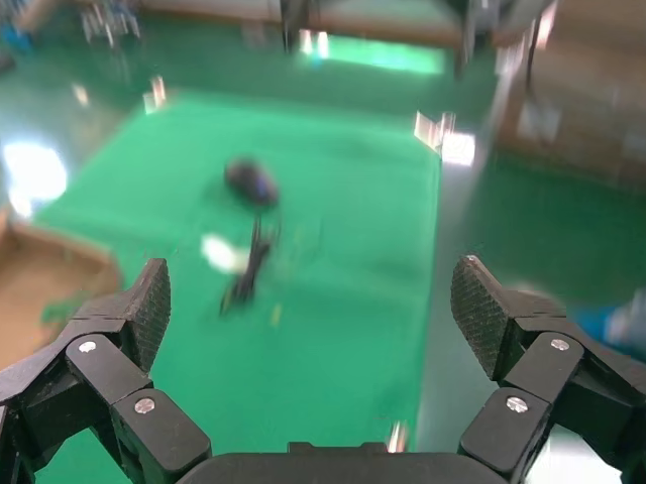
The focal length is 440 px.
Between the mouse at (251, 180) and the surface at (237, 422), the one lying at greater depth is the mouse at (251, 180).
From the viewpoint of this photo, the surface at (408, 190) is 63.9 cm away.
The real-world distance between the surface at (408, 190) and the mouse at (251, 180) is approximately 22.2 cm.
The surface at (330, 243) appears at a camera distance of 56.6 cm.
